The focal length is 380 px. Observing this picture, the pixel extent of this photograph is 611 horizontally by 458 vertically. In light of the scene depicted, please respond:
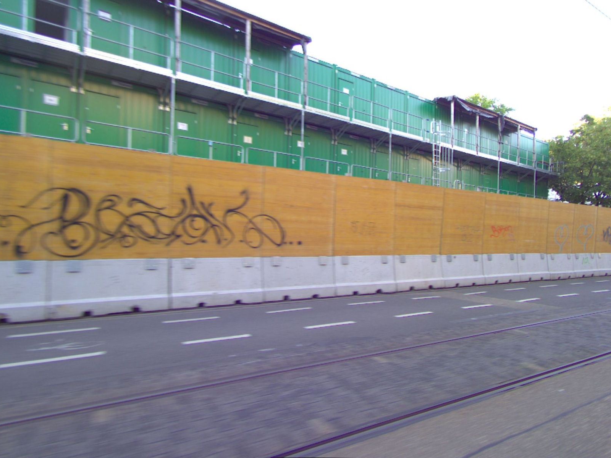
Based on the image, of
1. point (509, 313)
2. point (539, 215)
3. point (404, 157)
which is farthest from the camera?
point (404, 157)

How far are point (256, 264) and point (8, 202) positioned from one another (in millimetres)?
4591

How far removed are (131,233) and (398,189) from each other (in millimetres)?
6966

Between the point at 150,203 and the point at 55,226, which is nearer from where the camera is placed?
the point at 55,226

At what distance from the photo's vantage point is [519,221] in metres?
13.8

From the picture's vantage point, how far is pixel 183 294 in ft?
25.2

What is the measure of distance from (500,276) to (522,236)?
6.96 ft

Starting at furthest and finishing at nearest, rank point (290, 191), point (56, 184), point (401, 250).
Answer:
point (401, 250), point (290, 191), point (56, 184)

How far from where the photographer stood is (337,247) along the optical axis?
9.74 meters

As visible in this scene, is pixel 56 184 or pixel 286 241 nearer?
pixel 56 184

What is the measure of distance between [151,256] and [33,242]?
76.0 inches

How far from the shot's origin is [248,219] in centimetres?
850

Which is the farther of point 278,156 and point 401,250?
point 278,156

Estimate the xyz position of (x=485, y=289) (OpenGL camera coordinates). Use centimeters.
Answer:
(523, -170, -1085)

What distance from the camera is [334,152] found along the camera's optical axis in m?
17.0

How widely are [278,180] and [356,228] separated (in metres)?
2.58

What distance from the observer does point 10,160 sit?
248 inches

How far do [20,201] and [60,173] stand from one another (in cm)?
76

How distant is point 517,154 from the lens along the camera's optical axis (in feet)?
89.0

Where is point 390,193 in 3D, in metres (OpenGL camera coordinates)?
(2.39, 0.97, -10.53)

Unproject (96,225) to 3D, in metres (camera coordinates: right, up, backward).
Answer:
(-3.86, 0.06, -6.99)

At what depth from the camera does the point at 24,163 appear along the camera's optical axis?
6.40m

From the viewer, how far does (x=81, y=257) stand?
6.86 meters
